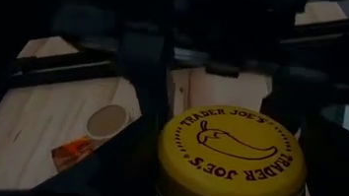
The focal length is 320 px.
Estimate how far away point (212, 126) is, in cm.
9.9
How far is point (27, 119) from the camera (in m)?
0.59
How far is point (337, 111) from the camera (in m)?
0.43
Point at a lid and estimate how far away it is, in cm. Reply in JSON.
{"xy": [230, 154], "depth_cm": 8.9}
